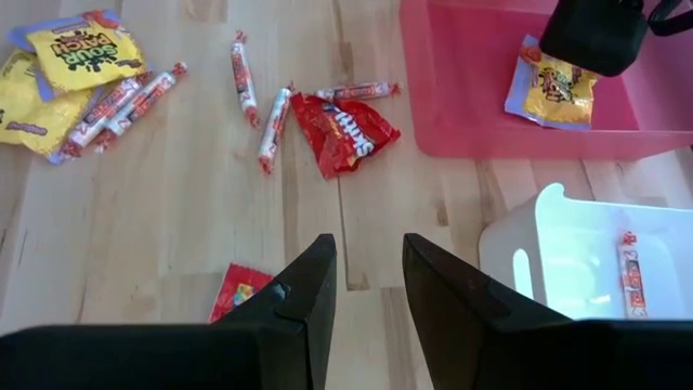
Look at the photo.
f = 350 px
From the end effector fingertips to the pink basket at (462, 34) it is 32 centimetres.
The glossy red packet at (348, 131) lies ahead of the gripper tips, along the gripper axis, by 18 centimetres.
